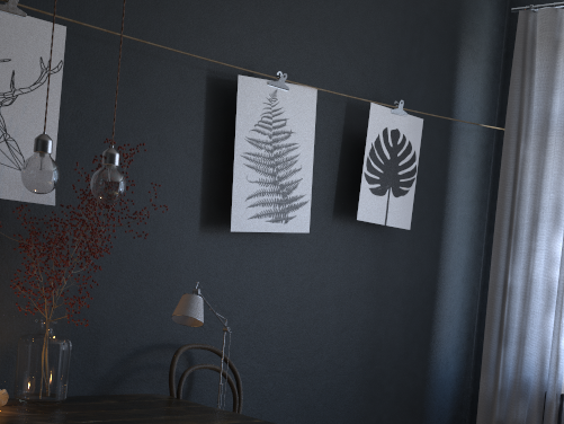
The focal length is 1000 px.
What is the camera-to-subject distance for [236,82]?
4.42m

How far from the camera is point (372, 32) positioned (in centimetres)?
499

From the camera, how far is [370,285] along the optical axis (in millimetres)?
5040

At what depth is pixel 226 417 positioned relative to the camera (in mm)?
3537

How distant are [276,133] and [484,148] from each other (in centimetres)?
168

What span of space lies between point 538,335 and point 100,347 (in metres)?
2.36

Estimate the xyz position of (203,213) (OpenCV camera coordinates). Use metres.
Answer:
(-0.33, 0.01, 4.31)

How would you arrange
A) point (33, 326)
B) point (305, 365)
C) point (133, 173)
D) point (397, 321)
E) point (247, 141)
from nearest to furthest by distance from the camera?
point (33, 326)
point (133, 173)
point (247, 141)
point (305, 365)
point (397, 321)

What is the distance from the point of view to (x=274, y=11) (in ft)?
14.9

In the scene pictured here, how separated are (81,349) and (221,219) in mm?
846

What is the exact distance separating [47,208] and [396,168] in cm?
186

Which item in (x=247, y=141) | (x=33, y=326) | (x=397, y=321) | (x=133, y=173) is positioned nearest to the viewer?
(x=33, y=326)

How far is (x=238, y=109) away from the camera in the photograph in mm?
4303

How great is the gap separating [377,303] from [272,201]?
38.2 inches

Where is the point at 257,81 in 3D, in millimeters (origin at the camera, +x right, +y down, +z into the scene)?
(-102, -553, 4370)

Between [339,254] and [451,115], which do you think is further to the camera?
[451,115]

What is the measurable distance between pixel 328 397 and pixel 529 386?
3.76 feet

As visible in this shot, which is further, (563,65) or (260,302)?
(563,65)

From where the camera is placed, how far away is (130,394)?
154 inches

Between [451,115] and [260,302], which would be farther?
[451,115]

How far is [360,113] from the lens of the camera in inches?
195

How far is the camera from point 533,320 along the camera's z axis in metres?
5.22

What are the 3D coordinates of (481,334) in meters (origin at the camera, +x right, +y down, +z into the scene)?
(1.14, 0.70, 5.63)
